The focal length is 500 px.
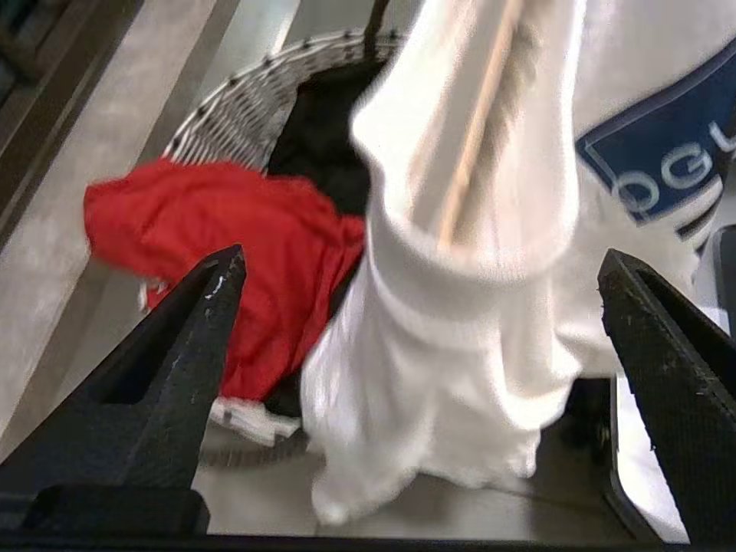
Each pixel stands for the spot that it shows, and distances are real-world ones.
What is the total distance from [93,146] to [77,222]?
9.2 cm

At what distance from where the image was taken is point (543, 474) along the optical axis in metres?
0.522

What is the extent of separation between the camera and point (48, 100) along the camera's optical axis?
51.1 cm

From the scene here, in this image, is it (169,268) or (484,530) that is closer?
(169,268)

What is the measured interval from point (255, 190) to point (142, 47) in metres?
0.328

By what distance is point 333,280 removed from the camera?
38.6 centimetres

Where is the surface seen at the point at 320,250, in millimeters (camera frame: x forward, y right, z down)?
(381, -36, -19)

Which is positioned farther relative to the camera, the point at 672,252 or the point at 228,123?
the point at 228,123

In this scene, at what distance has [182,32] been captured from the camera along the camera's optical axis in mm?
599

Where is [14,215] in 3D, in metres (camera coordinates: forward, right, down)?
(0.499, -0.349, -0.059)

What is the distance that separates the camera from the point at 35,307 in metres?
0.467

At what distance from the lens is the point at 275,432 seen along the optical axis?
1.179ft

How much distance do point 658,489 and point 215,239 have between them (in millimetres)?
403

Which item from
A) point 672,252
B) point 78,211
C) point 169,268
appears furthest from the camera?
point 78,211

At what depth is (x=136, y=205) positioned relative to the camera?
1.234 ft

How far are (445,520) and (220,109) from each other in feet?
1.711

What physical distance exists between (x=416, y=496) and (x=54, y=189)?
0.535m

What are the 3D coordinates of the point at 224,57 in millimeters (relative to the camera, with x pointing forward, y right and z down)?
(672, -191, -291)

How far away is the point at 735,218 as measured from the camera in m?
0.473

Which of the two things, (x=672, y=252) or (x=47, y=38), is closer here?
(x=672, y=252)

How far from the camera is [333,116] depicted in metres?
0.461

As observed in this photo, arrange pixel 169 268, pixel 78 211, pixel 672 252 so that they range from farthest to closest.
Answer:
1. pixel 78 211
2. pixel 169 268
3. pixel 672 252
